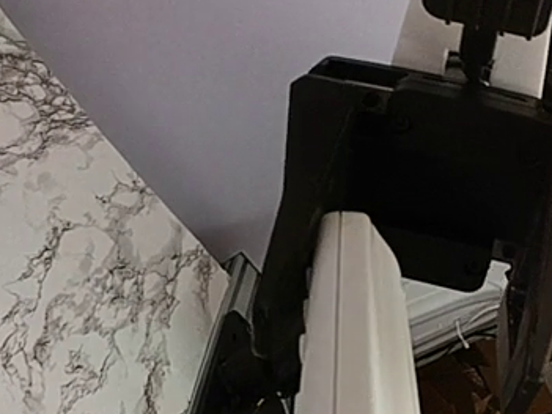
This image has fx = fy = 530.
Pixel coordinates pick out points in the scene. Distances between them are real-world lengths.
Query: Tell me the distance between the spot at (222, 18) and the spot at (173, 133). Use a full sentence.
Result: distance from the spot at (222, 18) to the spot at (173, 133) is roughly 0.162 metres
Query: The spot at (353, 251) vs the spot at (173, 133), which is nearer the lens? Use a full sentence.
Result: Of the spot at (353, 251) and the spot at (173, 133), the shallower in depth is the spot at (353, 251).
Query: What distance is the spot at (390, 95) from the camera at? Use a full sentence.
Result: The camera sees the spot at (390, 95) at a depth of 0.155 metres.
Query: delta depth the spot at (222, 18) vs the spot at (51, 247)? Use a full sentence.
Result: The extra depth of the spot at (222, 18) over the spot at (51, 247) is 0.124 metres.
